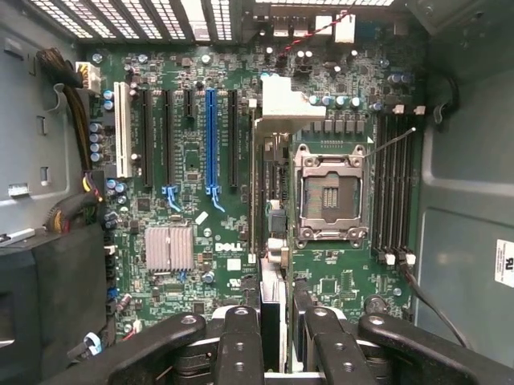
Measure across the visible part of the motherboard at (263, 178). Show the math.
True size ≈ 30.8 cm
Endpoints: (106, 190), (419, 167)
Size in the image = sqrt((419 - 106)^2 + (190 - 167)^2) = 314 px
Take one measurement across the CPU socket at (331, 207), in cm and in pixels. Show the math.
True size ≈ 8.5 cm
Endpoints: (330, 154), (332, 240)
Size in the image = sqrt((332 - 330)^2 + (240 - 154)^2) = 86 px
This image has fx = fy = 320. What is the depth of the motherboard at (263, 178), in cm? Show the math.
Depth = focal length * true size / size in the image = 320 * 30.8 / 314 = 31.4 cm
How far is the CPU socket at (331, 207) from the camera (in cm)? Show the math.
Depth = focal length * true size / size in the image = 320 * 8.5 / 86 = 31.6 cm
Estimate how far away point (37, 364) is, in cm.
19.6
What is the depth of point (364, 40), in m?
0.298
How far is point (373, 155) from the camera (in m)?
0.311
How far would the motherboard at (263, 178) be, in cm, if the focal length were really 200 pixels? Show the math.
Depth = focal length * true size / size in the image = 200 * 30.8 / 314 = 19.6 cm
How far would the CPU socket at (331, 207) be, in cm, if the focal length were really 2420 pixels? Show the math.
Depth = focal length * true size / size in the image = 2420 * 8.5 / 86 = 239.2 cm
